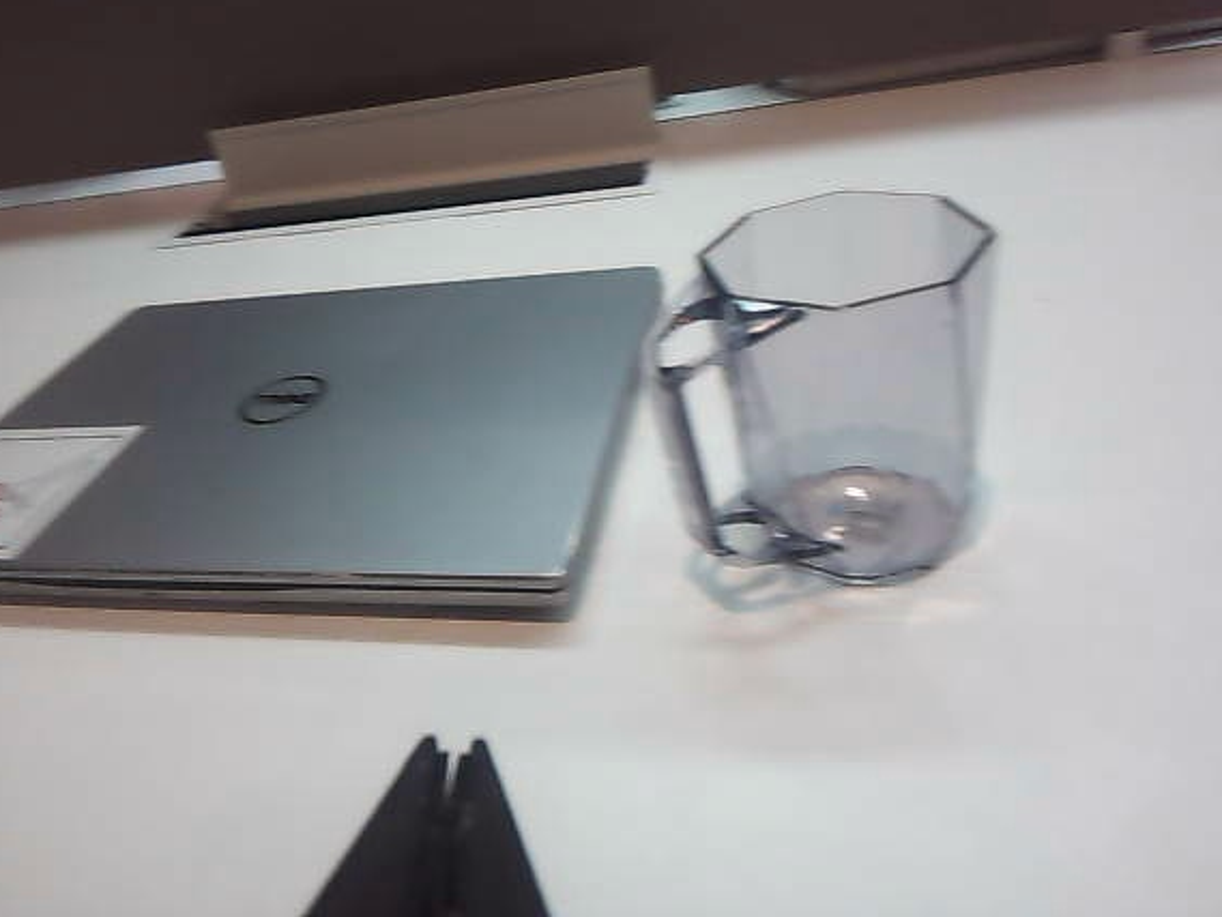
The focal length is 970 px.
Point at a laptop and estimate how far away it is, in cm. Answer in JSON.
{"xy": [310, 424], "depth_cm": 42.5}
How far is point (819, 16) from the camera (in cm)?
68.5
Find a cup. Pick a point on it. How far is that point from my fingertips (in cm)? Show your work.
Where the fingertips would meet: pixel (455, 778), depth: about 9.6 cm
Cup: pixel (849, 383), depth: about 27.2 cm
Ahead = object depth - fingertip depth = 27.2 - 9.6 = 17.6 cm
Right of the fingertips: about 9.3 cm
Down from the fingertips: about -4.1 cm
Straight-line distance = sqrt(ahead^2 + right^2 + down^2) = sqrt(17.6^2 + 9.3^2 + (-4.1)^2) = 20.3 cm
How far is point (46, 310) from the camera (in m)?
0.687
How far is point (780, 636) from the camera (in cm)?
29.7
